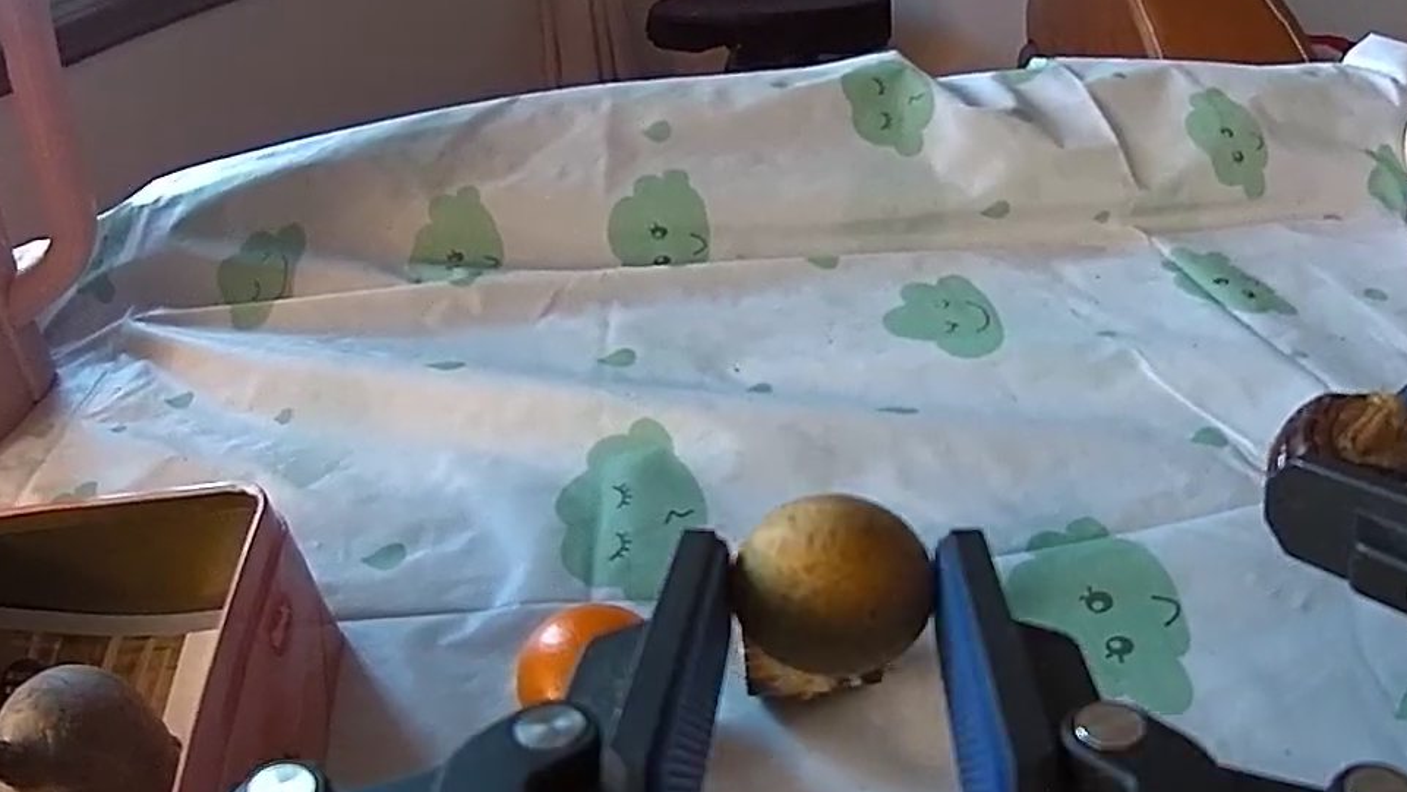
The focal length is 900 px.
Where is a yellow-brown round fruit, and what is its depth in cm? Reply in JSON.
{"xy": [835, 595], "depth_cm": 10.8}
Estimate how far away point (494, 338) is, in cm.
32.5
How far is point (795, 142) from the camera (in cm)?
40.0
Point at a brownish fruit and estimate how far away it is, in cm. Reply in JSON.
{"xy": [1363, 429], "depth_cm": 13.8}
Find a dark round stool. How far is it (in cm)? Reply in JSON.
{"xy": [762, 19], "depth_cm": 191.7}
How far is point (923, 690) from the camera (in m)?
0.189
